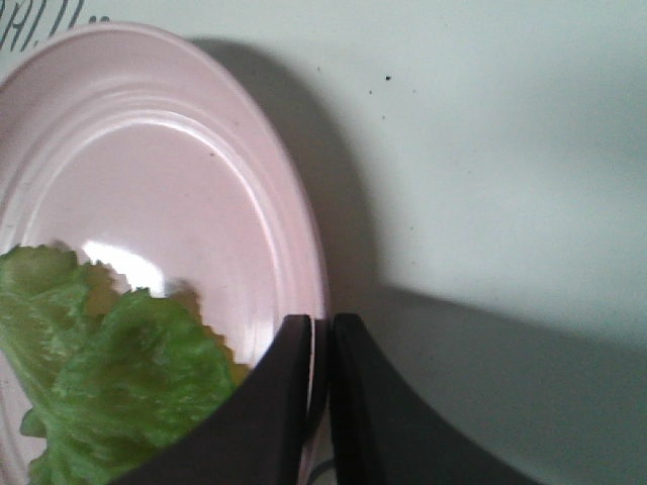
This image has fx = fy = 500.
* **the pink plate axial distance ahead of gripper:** 78 mm
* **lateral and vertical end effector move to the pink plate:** 65 mm to the left, 28 mm up
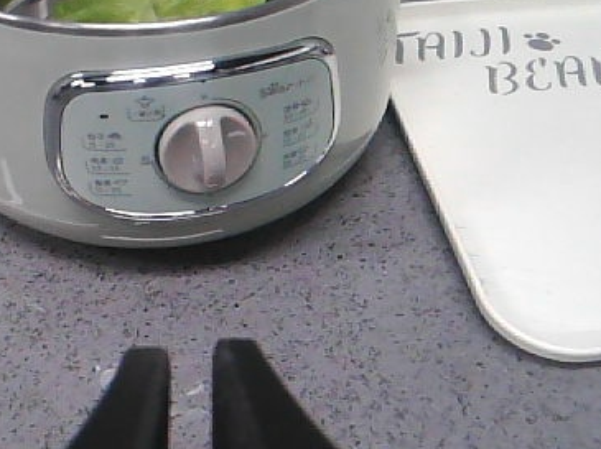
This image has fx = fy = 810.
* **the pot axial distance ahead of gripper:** 195 mm
